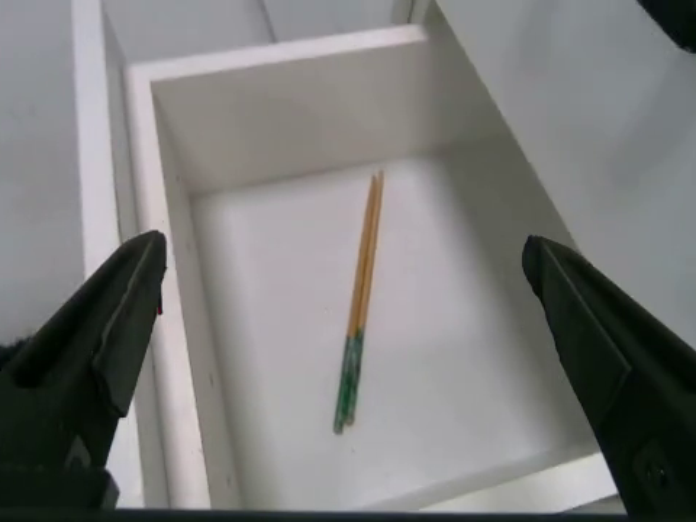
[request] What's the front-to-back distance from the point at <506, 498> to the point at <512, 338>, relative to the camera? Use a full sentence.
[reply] Relative to the point at <506, 498>, the point at <512, 338> is further back by 19.0cm.
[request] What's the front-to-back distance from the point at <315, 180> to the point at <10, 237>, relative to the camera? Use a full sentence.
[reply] Relative to the point at <315, 180>, the point at <10, 237> is further back by 38.1cm.
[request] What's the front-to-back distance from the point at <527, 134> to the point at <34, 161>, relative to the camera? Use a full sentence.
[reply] Relative to the point at <527, 134>, the point at <34, 161> is further back by 65.7cm.
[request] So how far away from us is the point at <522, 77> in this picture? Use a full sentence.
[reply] The z-distance from the camera to the point at <522, 77> is 23.6cm.
